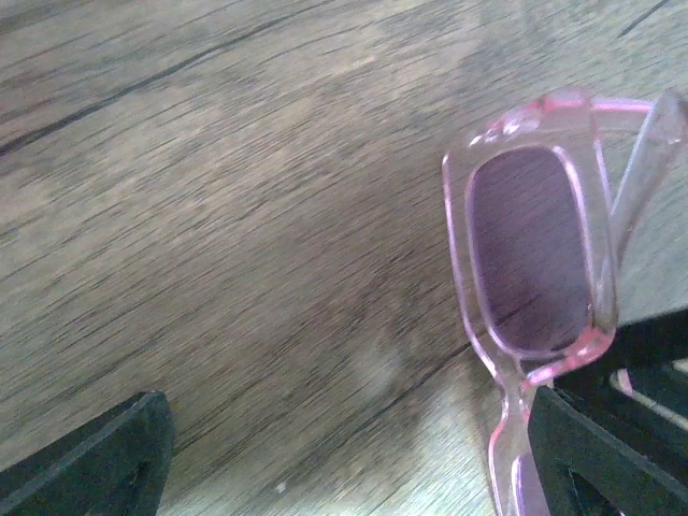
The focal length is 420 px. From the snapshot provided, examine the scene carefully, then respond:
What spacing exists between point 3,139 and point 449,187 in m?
0.111

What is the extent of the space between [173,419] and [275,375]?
26mm

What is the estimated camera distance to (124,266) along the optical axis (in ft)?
0.321

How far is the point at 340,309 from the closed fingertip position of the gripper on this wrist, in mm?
28

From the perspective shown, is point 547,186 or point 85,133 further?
point 547,186

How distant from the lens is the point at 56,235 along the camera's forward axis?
0.094 meters

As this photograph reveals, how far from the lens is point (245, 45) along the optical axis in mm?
109

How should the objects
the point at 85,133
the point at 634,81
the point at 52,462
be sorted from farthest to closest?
1. the point at 634,81
2. the point at 85,133
3. the point at 52,462

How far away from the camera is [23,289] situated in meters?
0.092

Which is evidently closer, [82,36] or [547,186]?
[82,36]

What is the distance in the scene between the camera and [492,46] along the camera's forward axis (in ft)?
0.433

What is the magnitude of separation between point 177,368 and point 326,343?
0.037 metres

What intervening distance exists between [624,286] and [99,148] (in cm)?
16.3

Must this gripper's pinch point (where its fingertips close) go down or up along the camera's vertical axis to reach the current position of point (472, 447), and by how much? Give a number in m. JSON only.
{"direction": "down", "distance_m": 0.020}

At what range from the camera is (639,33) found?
0.495 feet

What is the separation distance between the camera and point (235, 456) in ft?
0.338

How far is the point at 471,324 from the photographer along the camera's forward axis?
0.407 feet

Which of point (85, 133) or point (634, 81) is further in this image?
point (634, 81)

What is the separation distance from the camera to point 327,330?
111 mm

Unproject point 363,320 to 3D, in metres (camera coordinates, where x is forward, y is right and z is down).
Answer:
(0.115, 0.004, 0.016)

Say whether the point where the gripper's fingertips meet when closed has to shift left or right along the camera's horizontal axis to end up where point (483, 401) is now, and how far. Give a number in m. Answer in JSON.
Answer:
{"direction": "right", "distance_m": 0.039}

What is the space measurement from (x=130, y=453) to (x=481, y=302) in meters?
0.096

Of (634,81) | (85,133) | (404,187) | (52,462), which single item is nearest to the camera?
(52,462)

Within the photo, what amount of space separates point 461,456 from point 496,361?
0.029 m

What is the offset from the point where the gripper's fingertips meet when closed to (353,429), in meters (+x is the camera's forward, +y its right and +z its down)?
(0.017, 0.001, 0.010)

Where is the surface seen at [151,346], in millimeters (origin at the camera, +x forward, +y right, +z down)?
(99, -47, 20)

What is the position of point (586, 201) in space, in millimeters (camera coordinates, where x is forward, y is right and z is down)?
(140, 80, -20)
